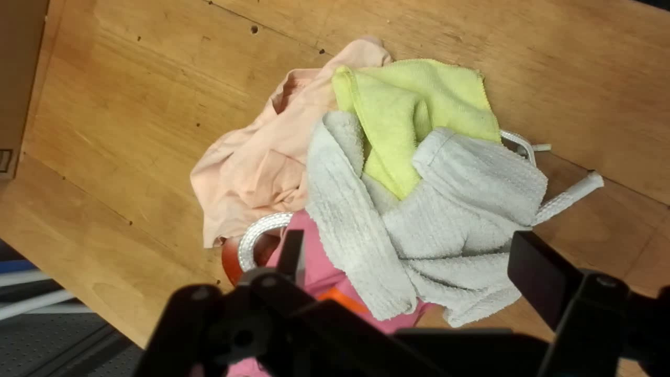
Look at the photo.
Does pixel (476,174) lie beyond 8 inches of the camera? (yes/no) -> yes
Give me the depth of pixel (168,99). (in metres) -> about 0.492 metres
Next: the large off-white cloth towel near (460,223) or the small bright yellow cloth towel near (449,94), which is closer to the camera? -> the large off-white cloth towel
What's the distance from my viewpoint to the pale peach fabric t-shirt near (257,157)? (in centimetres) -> about 39.9 centimetres
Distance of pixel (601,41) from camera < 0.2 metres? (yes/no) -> no
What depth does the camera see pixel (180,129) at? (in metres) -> about 0.489 metres
